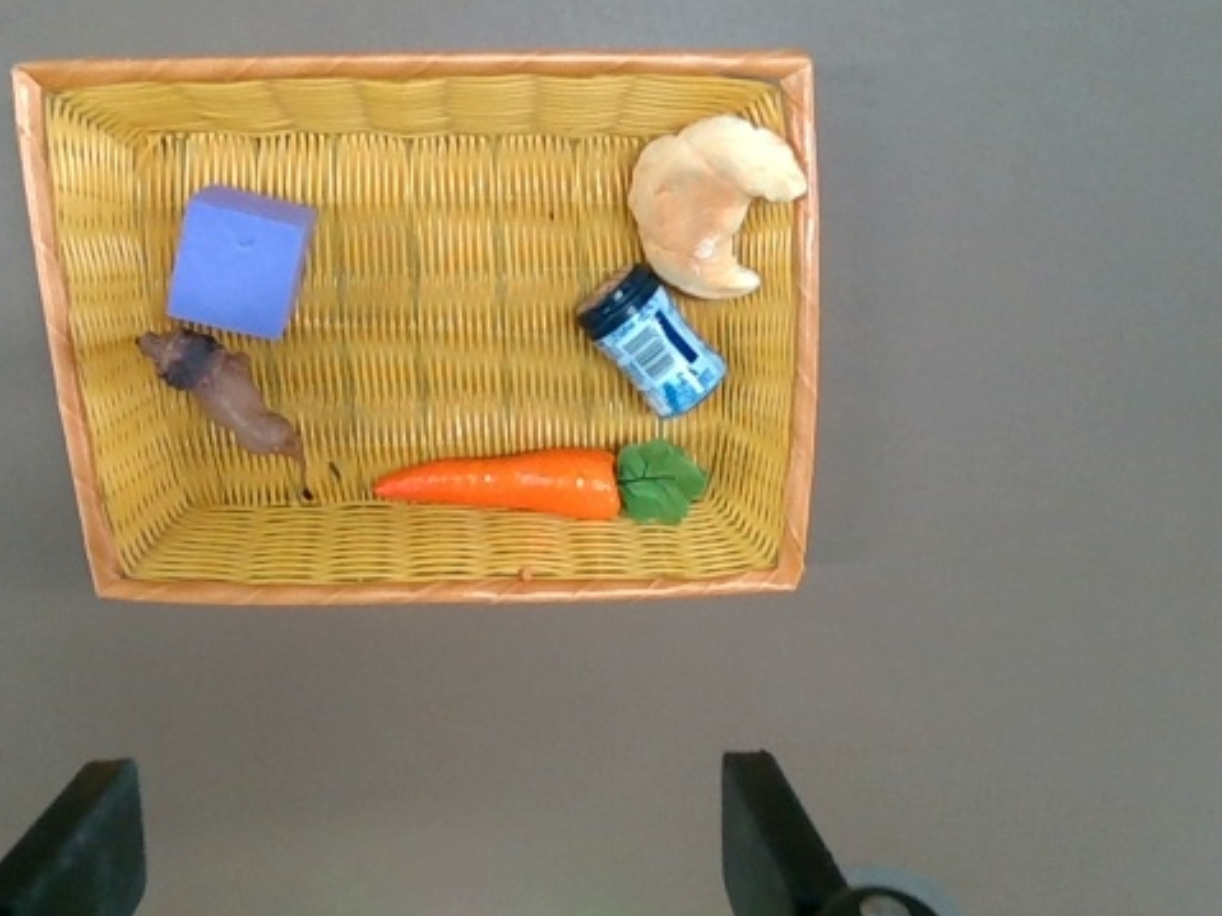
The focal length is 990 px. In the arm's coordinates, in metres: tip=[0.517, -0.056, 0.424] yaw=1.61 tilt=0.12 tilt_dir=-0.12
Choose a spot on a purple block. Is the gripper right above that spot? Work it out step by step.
Purple block: at (243, 246)
Spot straight below the gripper: (487, 347)
Gap right in the picture ≈ -0.120 m
Gap up in the picture ≈ 0.064 m
Picture right, in the arm's axes = (cos(yaw), sin(yaw)) = (cos(1.61), sin(1.61)) = (-0.039, 0.999)
Picture up, in the arm's axes = (-sin(yaw), cos(yaw)) = (-0.999, -0.039)
Move = gap right · picture right + gap up · picture up = -0.120 · (-0.039, 0.999) + 0.064 · (-0.999, -0.039) = (-0.059, -0.122) m
New position = tip + move = (0.517, -0.056) + (-0.059, -0.122) = (0.458, -0.178) m
Length of the move = √((-0.059)² + (-0.122)²) = 0.136 m
Lined up (within 0.02 m)? 0.136 ≥ 0.02, so no
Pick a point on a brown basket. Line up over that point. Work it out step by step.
Brown basket: at (463, 177)
Spot straight below the gripper: (487, 347)
Gap right in the picture ≈ -0.013 m
Gap up in the picture ≈ 0.096 m
Picture right, in the arm's axes = (cos(yaw), sin(yaw)) = (cos(1.61), sin(1.61)) = (-0.039, 0.999)
Picture up, in the arm's axes = (-sin(yaw), cos(yaw)) = (-0.999, -0.039)
Move = gap right · picture right + gap up · picture up = -0.013 · (-0.039, 0.999) + 0.096 · (-0.999, -0.039) = (-0.095, -0.017) m
New position = tip + move = (0.517, -0.056) + (-0.095, -0.017) = (0.422, -0.073) m
Length of the move = √((-0.095)² + (-0.017)²) = 0.097 m
Lined up to begin with (within 0.02 m)? 0.097 ≥ 0.02, so no
